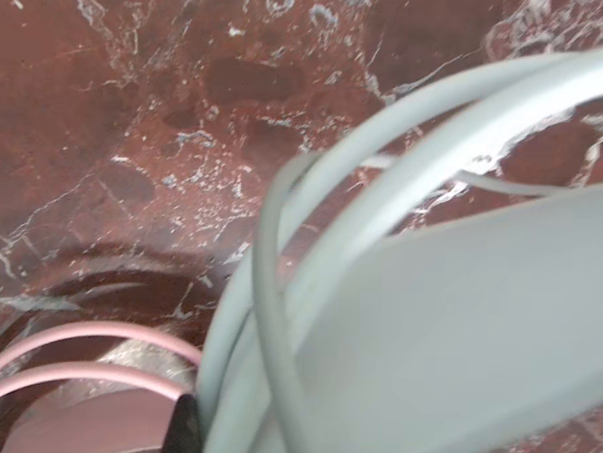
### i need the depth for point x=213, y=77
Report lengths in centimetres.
21 cm

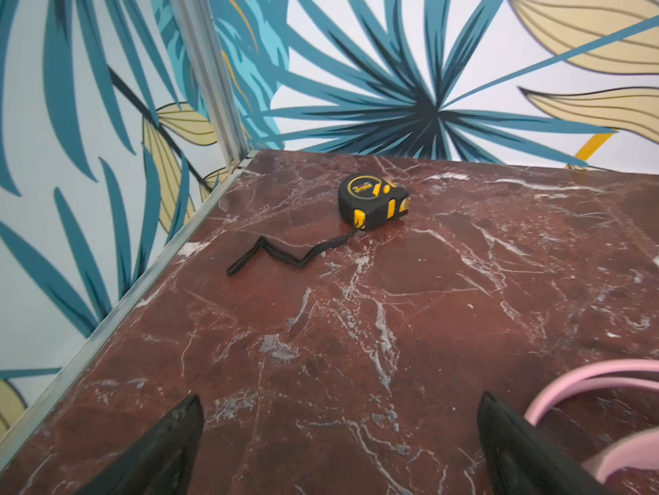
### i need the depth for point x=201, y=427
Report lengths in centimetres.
9 cm

